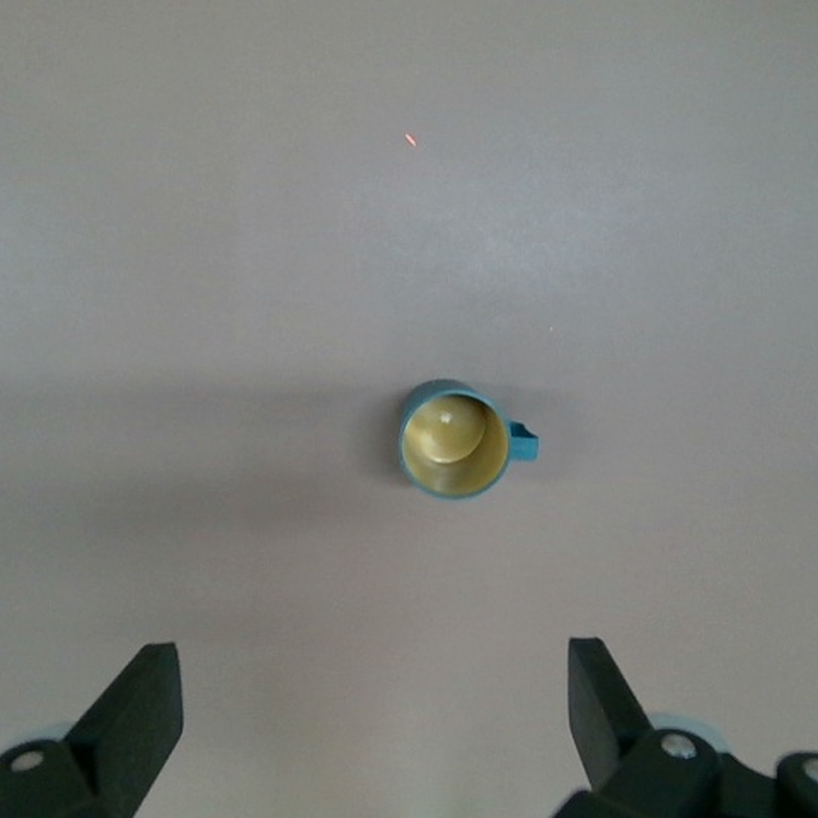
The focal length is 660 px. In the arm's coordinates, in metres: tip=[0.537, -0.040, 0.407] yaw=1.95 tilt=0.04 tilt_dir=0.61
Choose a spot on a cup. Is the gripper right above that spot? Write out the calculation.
Cup: pixel (454, 443)
Where the gripper would land: (396, 410)
Gap right in the image ≈ 0.049 m
Gap up in the image ≈ -0.030 m
Image right, in the arm's axes = (cos(yaw), sin(yaw)) = (cos(1.95), sin(1.95)) = (-0.370, 0.929)
Image up, in the arm's axes = (-sin(yaw), cos(yaw)) = (-0.929, -0.370)
Move = gap right · image right + gap up · image up = 0.049 · (-0.370, 0.929) + (-0.030) · (-0.929, -0.370) = (0.010, 0.057) m
Target = tip + move = (0.537, -0.040) + (0.010, 0.057) = (0.547, 0.017) m
Distance to move = √(0.010² + 0.057²) = 0.058 m
Lined up (within 0.02 m)? 0.058 ≥ 0.02, so no
